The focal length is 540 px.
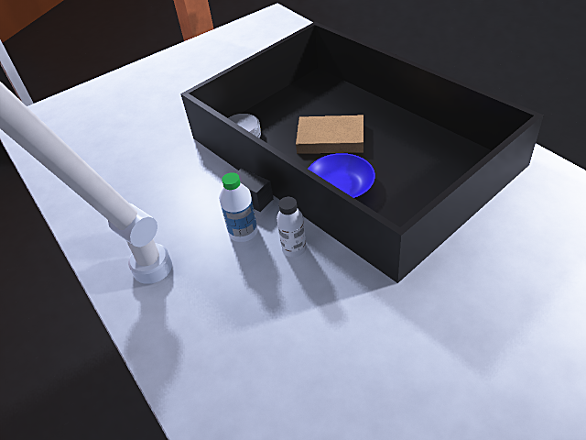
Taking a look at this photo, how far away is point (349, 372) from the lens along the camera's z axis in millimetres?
803

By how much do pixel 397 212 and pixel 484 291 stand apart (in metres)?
0.222

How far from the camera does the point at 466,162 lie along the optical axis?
1090 millimetres

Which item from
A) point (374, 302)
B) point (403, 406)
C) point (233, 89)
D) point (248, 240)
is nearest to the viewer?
point (403, 406)

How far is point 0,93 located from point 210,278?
1.495 ft

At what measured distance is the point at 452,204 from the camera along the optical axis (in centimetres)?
90.0

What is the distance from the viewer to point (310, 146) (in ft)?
3.746

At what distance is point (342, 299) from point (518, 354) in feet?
0.908

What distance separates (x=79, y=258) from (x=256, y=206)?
0.347 m

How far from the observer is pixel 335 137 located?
114.4 centimetres

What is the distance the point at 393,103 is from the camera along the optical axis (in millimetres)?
1252

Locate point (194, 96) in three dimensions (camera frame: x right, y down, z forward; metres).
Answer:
(-0.213, -0.266, 1.167)

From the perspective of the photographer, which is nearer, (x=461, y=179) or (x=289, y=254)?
(x=461, y=179)

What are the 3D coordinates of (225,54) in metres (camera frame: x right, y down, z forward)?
(-0.186, -0.456, 1.492)

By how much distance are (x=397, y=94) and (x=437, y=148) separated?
0.585 ft

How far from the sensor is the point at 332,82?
1.337 metres

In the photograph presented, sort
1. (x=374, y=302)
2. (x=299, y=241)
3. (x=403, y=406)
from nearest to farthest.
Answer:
(x=403, y=406) → (x=374, y=302) → (x=299, y=241)

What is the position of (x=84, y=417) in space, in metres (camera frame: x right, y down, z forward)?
(-0.645, 0.611, 1.673)

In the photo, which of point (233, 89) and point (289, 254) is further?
point (233, 89)

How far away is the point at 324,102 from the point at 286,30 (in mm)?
388

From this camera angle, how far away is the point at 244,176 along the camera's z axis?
1052 mm

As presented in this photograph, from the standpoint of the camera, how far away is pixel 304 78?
1.364 metres

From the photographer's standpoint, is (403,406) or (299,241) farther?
(299,241)
